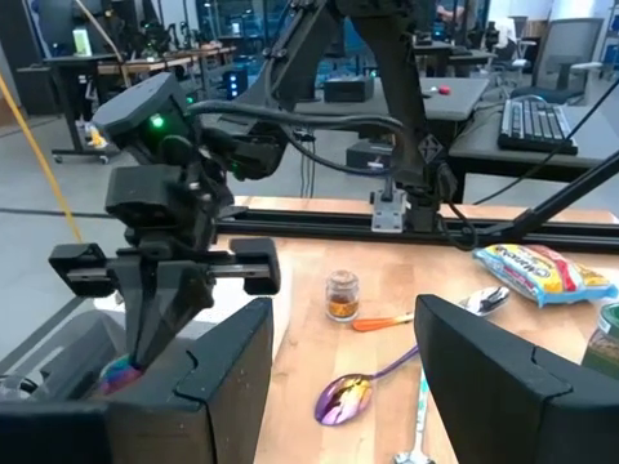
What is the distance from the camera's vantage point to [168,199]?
11.73 inches

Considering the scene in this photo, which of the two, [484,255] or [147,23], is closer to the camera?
[484,255]

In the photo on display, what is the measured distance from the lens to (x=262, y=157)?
0.404 m

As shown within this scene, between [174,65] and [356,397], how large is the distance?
488.4 centimetres

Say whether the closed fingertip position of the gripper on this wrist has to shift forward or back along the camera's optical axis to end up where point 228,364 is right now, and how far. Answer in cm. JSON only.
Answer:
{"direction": "back", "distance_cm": 4.1}

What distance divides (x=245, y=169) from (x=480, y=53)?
11.314 feet

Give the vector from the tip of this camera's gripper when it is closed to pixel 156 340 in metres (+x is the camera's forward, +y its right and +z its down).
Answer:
(0.187, -0.118, 0.058)

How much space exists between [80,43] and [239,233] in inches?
149.44

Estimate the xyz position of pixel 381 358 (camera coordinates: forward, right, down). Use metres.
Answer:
(0.462, 0.079, 0.141)

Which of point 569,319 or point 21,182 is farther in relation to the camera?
point 21,182

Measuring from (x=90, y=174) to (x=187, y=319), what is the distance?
394.4 centimetres

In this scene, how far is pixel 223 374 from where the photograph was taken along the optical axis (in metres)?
0.065

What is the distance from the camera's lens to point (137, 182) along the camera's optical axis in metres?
0.299

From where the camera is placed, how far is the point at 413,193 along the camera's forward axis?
2.246 ft

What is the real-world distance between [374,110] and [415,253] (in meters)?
0.483

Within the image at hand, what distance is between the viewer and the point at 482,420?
0.074m

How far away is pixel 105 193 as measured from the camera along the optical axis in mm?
3300

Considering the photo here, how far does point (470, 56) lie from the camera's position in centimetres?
319.2

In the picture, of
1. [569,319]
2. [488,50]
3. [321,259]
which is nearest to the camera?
[569,319]

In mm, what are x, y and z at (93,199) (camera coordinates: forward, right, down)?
(3197, -1676, -254)

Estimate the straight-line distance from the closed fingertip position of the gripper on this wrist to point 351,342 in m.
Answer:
0.397

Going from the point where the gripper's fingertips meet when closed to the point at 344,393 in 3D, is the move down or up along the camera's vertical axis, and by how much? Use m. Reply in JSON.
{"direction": "down", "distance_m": 0.139}

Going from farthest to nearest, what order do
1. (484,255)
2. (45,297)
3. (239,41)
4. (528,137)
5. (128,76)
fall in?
(239,41), (128,76), (45,297), (528,137), (484,255)

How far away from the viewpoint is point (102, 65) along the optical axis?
3.760 meters

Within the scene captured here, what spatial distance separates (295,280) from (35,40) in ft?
15.389

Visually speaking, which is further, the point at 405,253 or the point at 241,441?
the point at 405,253

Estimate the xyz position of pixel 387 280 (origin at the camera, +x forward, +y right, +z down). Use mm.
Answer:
(602, 112, 70)
